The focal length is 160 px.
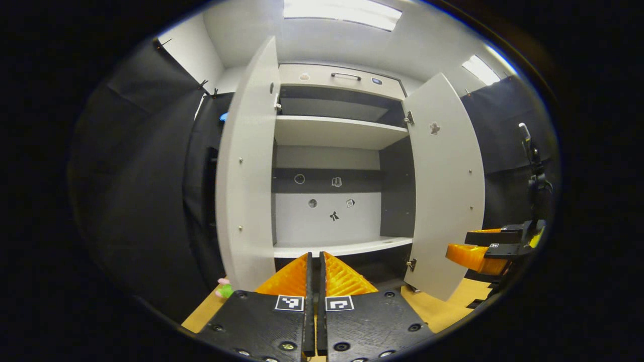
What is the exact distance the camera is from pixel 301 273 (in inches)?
4.00

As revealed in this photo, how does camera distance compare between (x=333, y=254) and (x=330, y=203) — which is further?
(x=330, y=203)

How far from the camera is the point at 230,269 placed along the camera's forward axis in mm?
127

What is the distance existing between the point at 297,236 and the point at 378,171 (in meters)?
0.497

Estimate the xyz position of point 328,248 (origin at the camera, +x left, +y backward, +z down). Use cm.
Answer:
(-2.1, -47.2, 24.0)

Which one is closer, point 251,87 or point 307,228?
point 251,87

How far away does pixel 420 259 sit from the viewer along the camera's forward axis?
38.9 centimetres

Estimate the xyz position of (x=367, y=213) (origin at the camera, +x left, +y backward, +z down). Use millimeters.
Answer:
(-207, -695, 161)

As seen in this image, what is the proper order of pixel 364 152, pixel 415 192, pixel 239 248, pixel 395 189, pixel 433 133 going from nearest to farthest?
1. pixel 239 248
2. pixel 433 133
3. pixel 415 192
4. pixel 395 189
5. pixel 364 152

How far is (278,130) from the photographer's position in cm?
47.6

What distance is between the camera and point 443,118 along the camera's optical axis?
302 mm

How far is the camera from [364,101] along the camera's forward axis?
0.505 m

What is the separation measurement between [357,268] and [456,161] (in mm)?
618

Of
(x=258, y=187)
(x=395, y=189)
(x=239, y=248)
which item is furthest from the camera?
(x=395, y=189)

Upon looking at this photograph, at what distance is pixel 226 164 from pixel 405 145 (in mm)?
566

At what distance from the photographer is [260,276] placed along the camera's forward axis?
21.7cm

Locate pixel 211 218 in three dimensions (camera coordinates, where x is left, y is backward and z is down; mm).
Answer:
(557, -642, 208)

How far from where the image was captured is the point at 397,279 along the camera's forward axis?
1.494 feet

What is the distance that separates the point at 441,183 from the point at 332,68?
55.9cm

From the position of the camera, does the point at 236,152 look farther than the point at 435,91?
No

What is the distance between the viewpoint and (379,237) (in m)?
0.663

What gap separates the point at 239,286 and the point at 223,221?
9.2 cm

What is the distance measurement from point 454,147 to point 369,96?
1.137 ft
